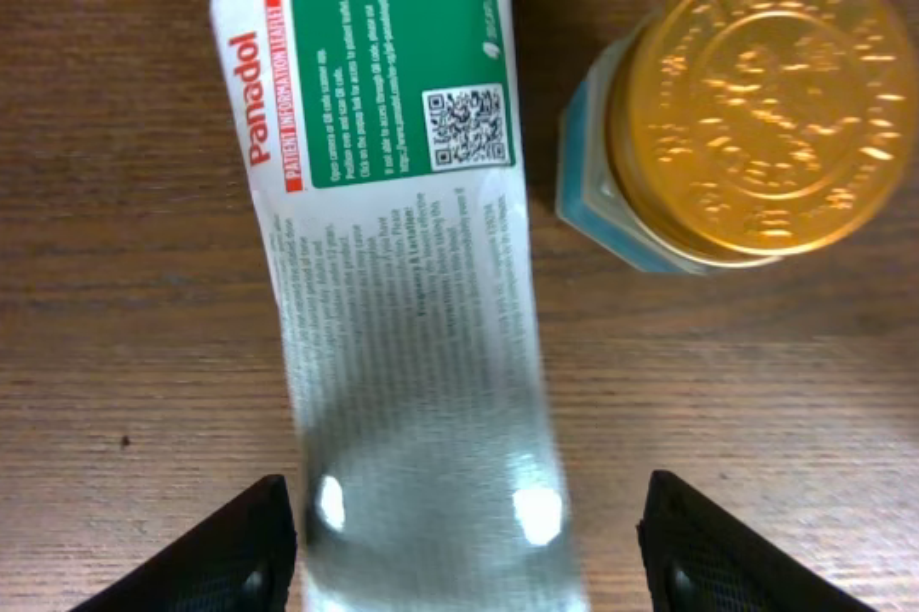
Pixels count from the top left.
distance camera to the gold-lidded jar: 70 millimetres
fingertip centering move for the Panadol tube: left 10 millimetres, up 33 millimetres
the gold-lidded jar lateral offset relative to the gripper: right 37 millimetres
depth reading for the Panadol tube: 90 millimetres
